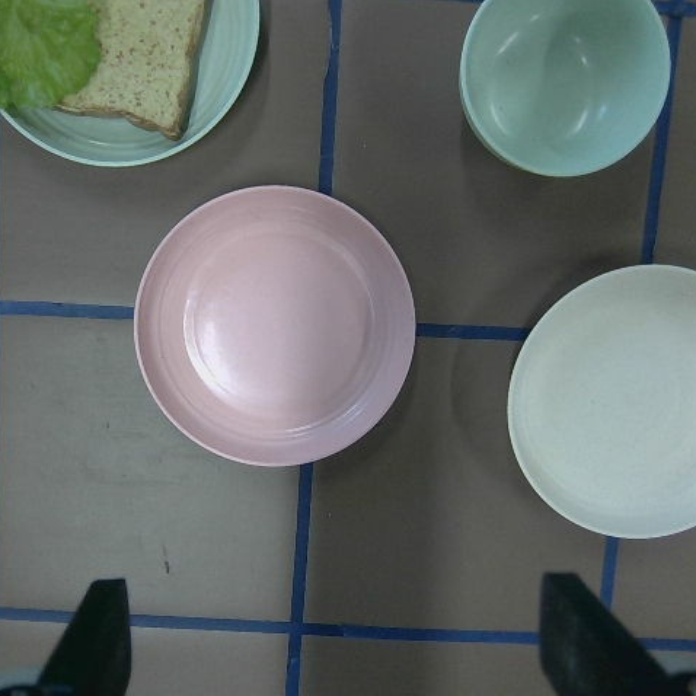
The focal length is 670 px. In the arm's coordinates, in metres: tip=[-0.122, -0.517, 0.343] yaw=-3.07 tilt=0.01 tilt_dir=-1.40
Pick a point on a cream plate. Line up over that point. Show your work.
Cream plate: at (625, 405)
Going straight down, the gripper lands at: (294, 379)
Offset right in the image ≈ 0.247 m
Offset up in the image ≈ -0.022 m
Image right, in the arm's axes = (cos(yaw), sin(yaw)) = (cos(-3.07), sin(-3.07)) = (-0.997, -0.072)
Image up, in the arm's axes = (-sin(yaw), cos(yaw)) = (0.072, -0.997)
Move = offset right × image right + offset up × image up = 0.247 × (-0.997, -0.072) + (-0.022) × (0.072, -0.997) = (-0.248, 0.004) m
New position = tip + move = (-0.122, -0.517) + (-0.248, 0.004) = (-0.370, -0.513) m
Length of the move = √((-0.248)² + 0.004²) = 0.248 m
Lined up already (within 0.02 m)? 0.248 ≥ 0.02, so no
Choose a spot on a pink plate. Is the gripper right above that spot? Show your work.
Pink plate: at (275, 321)
Going straight down, the gripper lands at: (294, 379)
Offset right in the image ≈ -0.014 m
Offset up in the image ≈ 0.044 m
Image right, in the arm's axes = (cos(yaw), sin(yaw)) = (cos(-3.07), sin(-3.07)) = (-0.997, -0.072)
Image up, in the arm's axes = (-sin(yaw), cos(yaw)) = (0.072, -0.997)
Move = offset right × image right + offset up × image up = -0.014 × (-0.997, -0.072) + 0.044 × (0.072, -0.997) = (0.017, -0.043) m
New position = tip + move = (-0.122, -0.517) + (0.017, -0.043) = (-0.105, -0.560) m
Length of the move = √(0.017² + (-0.043)²) = 0.046 m
Lined up (within 0.02 m)? 0.046 ≥ 0.02, so no
